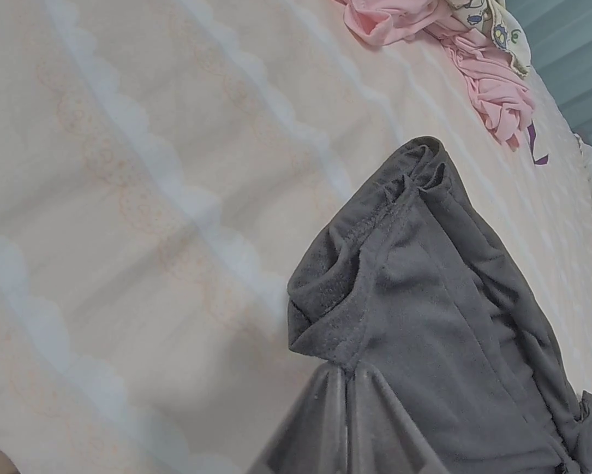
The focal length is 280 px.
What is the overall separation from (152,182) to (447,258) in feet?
0.563

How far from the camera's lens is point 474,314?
0.547 ft

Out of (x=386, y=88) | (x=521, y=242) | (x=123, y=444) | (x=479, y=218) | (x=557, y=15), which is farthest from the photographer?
(x=557, y=15)

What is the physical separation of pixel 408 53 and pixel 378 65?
0.233 feet

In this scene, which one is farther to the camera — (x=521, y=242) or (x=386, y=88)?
(x=521, y=242)

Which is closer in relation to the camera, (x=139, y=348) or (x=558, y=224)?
(x=139, y=348)

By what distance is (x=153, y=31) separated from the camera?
0.433 feet

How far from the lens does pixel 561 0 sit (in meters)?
0.646

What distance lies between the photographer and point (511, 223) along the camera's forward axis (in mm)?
257

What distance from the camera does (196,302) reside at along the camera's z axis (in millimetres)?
115

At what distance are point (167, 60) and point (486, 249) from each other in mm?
236

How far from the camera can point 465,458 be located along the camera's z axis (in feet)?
0.439

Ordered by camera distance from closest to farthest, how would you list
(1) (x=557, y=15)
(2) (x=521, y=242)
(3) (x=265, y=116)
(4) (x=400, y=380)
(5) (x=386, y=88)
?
1. (4) (x=400, y=380)
2. (3) (x=265, y=116)
3. (5) (x=386, y=88)
4. (2) (x=521, y=242)
5. (1) (x=557, y=15)

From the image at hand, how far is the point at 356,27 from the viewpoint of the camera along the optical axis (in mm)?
207

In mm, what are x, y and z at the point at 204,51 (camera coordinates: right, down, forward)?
(-56, -105, 144)

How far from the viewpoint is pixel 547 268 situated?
0.282 m

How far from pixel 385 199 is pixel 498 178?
0.212 meters

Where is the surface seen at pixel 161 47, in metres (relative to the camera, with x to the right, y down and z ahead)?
(-0.078, -0.101, 0.132)

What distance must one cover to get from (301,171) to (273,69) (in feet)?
0.235

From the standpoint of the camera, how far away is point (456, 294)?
0.536ft

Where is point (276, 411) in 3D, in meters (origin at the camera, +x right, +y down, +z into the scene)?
(-0.011, 0.076, 0.114)

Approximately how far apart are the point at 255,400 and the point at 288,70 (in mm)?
186

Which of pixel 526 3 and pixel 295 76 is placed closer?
pixel 295 76
